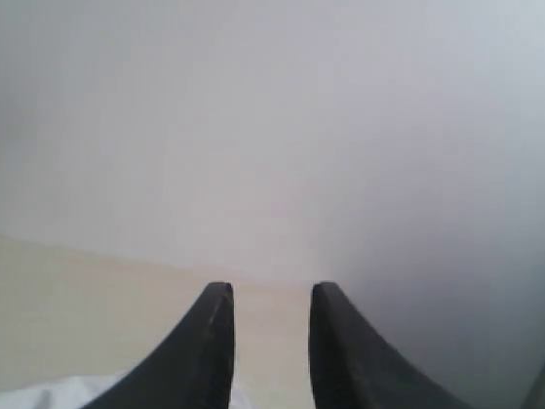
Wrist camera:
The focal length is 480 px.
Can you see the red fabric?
nope
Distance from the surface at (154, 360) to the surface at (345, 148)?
about 67.1 centimeters
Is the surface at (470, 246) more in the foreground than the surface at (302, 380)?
nope
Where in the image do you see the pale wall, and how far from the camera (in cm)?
(271, 104), 67.8 centimeters
